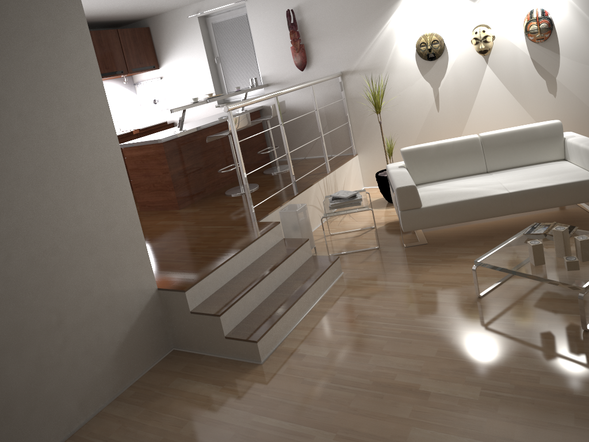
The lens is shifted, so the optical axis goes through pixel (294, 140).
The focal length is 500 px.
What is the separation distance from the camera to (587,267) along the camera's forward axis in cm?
292

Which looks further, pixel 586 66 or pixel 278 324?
pixel 586 66

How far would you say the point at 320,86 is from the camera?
637 cm

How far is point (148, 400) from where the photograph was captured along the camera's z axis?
9.70 ft

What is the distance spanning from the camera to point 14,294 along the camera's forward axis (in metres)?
2.60

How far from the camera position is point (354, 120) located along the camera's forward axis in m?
6.26

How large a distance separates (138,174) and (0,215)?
118 inches

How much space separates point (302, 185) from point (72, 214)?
2802 mm

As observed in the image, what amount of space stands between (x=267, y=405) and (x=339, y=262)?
4.98ft

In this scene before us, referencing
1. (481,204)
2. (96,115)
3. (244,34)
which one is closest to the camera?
(96,115)

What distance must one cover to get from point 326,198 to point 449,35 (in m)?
2.25

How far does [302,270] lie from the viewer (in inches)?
155

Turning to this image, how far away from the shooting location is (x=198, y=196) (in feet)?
18.6

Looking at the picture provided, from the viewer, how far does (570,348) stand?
2643mm

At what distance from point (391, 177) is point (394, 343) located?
174 cm

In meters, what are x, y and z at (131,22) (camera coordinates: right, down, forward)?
(-2.45, -1.77, 7.56)

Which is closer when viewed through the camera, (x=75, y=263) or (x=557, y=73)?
(x=75, y=263)

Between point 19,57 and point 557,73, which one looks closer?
point 19,57

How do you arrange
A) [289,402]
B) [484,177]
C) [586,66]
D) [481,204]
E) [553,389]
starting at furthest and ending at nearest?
[586,66]
[484,177]
[481,204]
[289,402]
[553,389]

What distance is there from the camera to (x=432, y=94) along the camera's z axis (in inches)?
224

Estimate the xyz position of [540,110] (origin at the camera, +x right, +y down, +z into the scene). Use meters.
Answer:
(2.53, -0.31, 5.19)

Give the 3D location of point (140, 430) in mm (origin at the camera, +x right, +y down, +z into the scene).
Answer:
(-827, 1558, 2708)

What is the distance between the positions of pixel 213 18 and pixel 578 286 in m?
5.72
